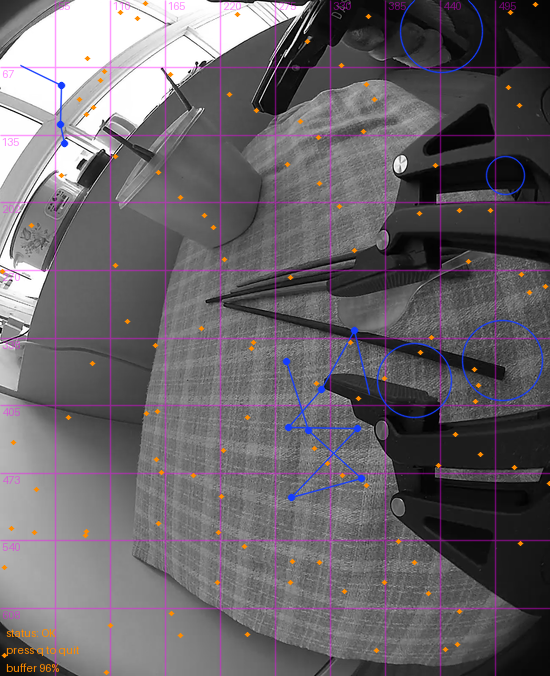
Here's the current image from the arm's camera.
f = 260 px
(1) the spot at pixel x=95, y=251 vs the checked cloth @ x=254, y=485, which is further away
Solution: spot at pixel x=95, y=251
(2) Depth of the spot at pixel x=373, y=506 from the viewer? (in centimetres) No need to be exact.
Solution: 12
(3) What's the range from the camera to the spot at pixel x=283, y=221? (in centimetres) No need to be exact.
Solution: 25
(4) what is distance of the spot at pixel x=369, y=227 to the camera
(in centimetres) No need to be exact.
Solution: 18
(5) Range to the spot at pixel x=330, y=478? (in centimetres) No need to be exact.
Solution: 15
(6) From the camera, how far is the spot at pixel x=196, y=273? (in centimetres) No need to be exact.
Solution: 32
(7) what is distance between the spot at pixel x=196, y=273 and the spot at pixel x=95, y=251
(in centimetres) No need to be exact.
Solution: 21
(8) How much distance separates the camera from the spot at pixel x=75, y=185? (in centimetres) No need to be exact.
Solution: 45
